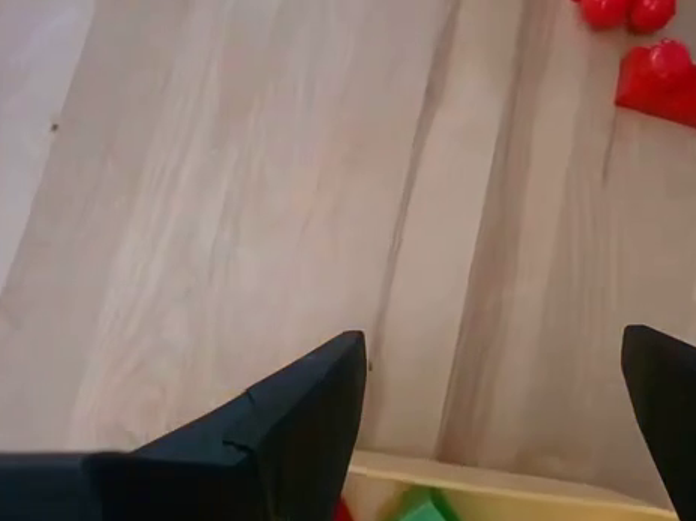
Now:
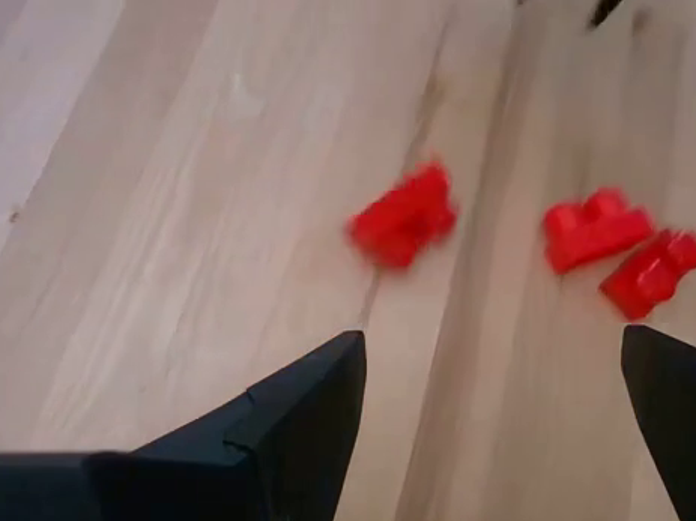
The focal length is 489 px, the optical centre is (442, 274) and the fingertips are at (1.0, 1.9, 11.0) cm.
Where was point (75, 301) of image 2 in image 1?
[120, 209]
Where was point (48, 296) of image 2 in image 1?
[94, 205]
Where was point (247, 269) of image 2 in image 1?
[281, 169]
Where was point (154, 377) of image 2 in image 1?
[199, 281]
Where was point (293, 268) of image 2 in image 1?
[328, 165]
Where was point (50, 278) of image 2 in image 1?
[94, 187]
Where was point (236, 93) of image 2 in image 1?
out of view
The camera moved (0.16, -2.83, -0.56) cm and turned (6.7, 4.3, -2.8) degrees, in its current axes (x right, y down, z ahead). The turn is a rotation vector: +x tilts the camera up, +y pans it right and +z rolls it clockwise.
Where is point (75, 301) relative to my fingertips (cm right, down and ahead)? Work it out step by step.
In image 1: (120, 209)
Lens distortion: small
Corrected for the turn = (120, 209) rotated by (-6.7, -4.3, 2.8) degrees = (71, 247)
Disparity in y = 247 - 301 = -54 px
Pixels from centre = 247 - 274 = -27 px
Depth = (focal length × move down - pixels from centre × move ahead) / disparity = (489 × (-2.83) - (-27) × (-0.56)) / (-54) = (-1383.87 - 15.12) / (-54) = -1398.99 / (-54) = 25.9 cm
Right of the camera ≈ -19.7 cm
Down from the camera ≈ 1.5 cm
From the fingertips = (right, down, depth) - fingertips = (-19.7, 1.5, 25.9) - (1.0, 1.9, 11.0) = (-20.7, -0.4, 14.9) cm
If I closed now, would that point be between the fingertips? no
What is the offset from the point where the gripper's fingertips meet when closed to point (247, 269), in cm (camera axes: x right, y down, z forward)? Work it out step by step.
In image 1: (281, 169)
Lens distortion: small
Corrected for the turn = (281, 169) rotated by (-6.7, -4.3, 2.8) degrees = (247, 217)
Disparity in y = 217 - 269 = -52 px
Pixels from centre = 217 - 274 = -57 px
Depth = (focal length × move down - pixels from centre × move ahead) / disparity = (489 × (-2.83) - (-57) × (-0.56)) / (-52) = (-1383.87 - 31.92) / (-52) = -1415.79 / (-52) = 27.2 cm
Right of the camera = (x - centre x) × depth / focal length = (247 - 442) × 27.2 / 489 = -10.8 cm
Down from the camera = (y - centre y) × depth / focal length = (269 - 274) × 27.2 / 489 = -0.3 cm
From the fingertips = (right, down, depth) - fingertips = (-10.8, -0.3, 27.2) - (1.0, 1.9, 11.0) = (-11.8, -2.2, 16.2) cm
If I closed now, would that point be between the fingertips? no
